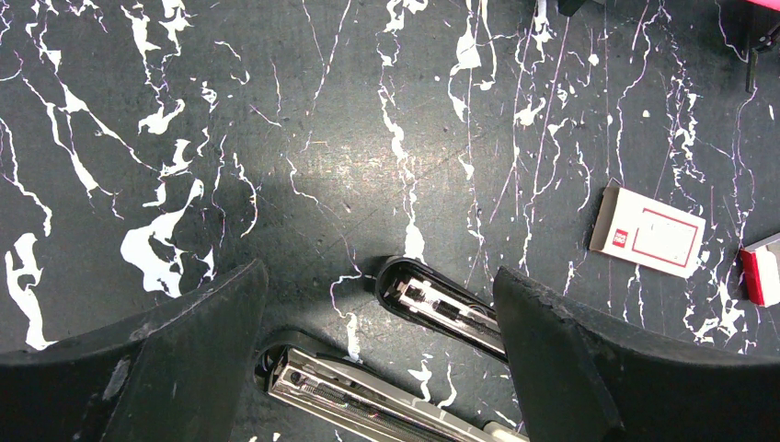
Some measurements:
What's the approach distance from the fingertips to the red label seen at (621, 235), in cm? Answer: About 6.0 cm along the axis.
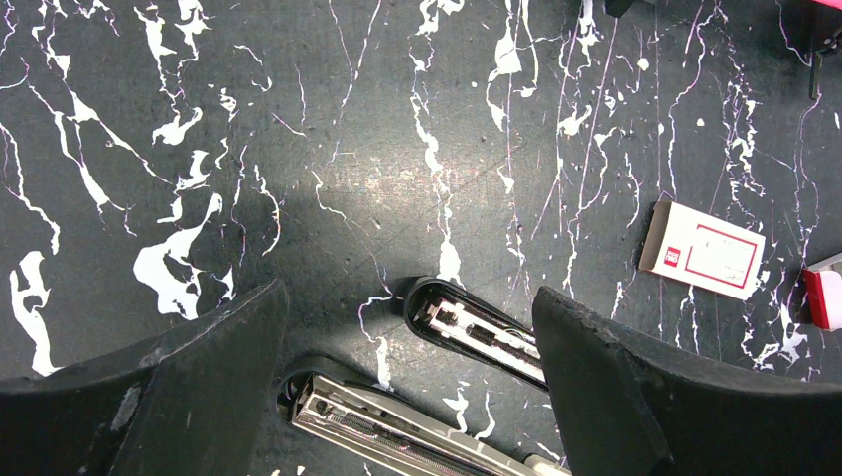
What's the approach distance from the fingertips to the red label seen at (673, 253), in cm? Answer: About 6.0 cm along the axis.
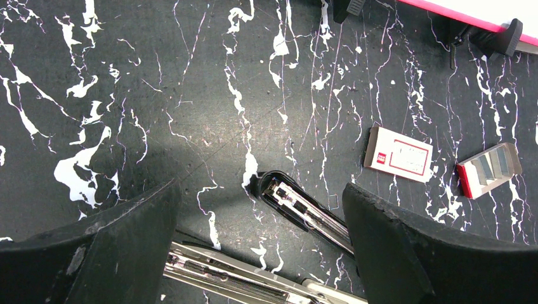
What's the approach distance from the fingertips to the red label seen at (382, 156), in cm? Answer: About 7.9 cm along the axis.
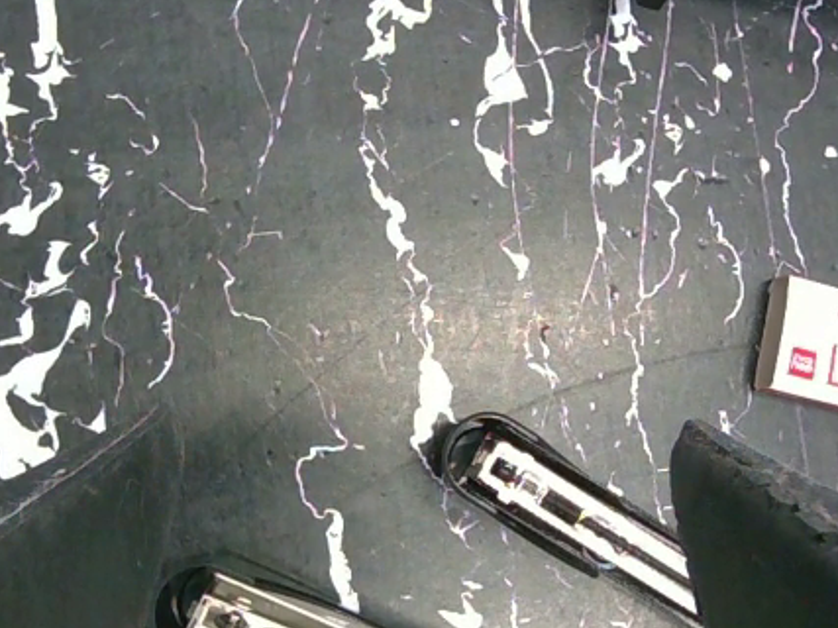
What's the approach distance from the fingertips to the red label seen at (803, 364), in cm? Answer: About 9.0 cm along the axis.
